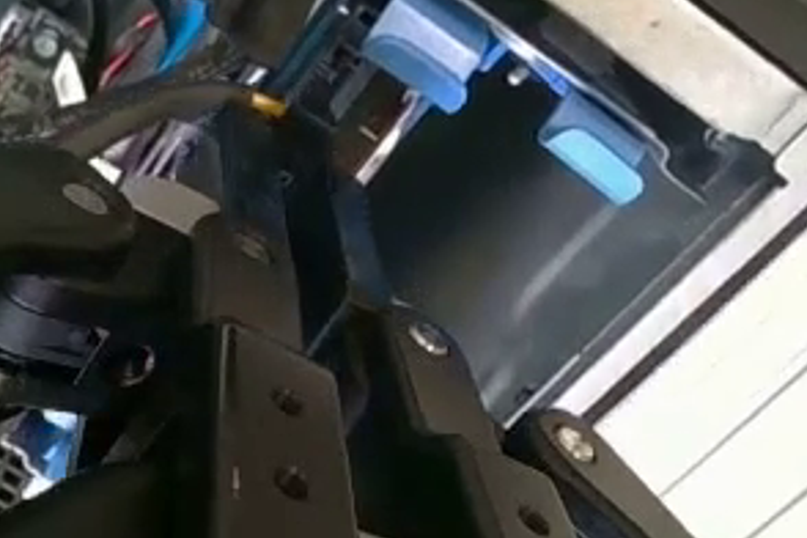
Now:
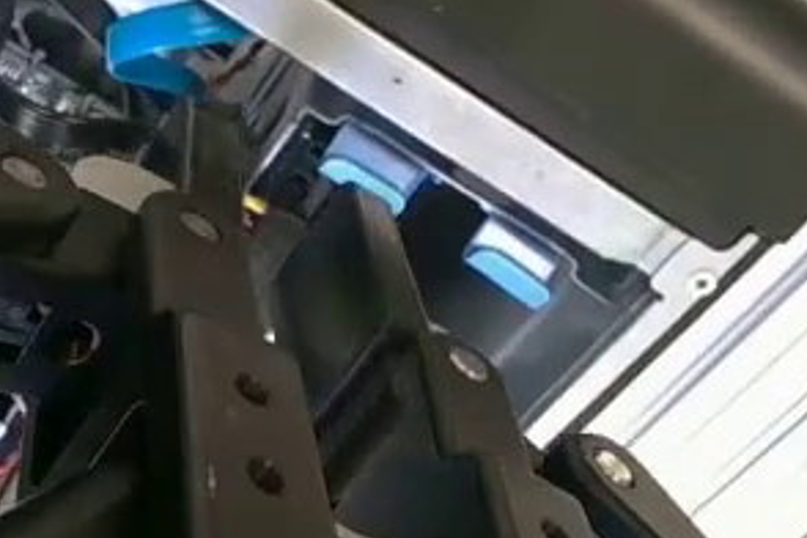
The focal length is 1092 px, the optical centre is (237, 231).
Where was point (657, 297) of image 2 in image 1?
[779, 183]
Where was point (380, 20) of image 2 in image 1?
out of view
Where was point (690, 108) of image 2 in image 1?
out of view
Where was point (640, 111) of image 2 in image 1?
out of view
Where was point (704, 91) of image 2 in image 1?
out of view
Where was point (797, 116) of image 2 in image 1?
out of view
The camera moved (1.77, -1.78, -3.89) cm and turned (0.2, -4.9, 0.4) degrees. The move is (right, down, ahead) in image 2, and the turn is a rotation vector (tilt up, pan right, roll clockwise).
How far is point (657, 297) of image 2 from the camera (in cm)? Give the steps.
In image 1: (779, 183)
Lens distortion: small
With the camera's turn undone = (779, 183) rotated by (-0.2, 4.9, -0.4) degrees = (900, 180)
Parallax in x = 900 − 657 = 243 px
Pixels from centre = 900 − 237 = 663 px
Depth = (focal length × move right − pixels from centre × move ahead) ÷ parallax = (1092 × 1.77 − 663 × (-3.89)) ÷ 243 = (1932.84 − (-2579.07)) ÷ 243 = 4511.91 ÷ 243 = 18.6 cm
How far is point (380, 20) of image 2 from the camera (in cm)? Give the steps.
In image 1: out of view, so can't triangulate
Depth ≈ 16.7 cm
